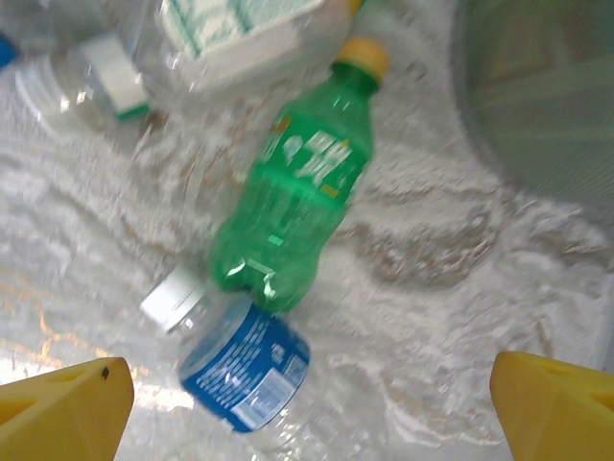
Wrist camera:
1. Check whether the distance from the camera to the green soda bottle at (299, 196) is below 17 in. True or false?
True.
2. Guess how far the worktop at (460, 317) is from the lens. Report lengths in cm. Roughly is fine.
29 cm, roughly.
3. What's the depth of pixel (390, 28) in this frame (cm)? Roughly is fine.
It's roughly 26 cm from the lens.
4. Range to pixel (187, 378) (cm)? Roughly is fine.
It's 19 cm away.
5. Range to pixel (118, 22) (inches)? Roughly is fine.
It's about 8 in away.
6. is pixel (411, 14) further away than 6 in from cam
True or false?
True.
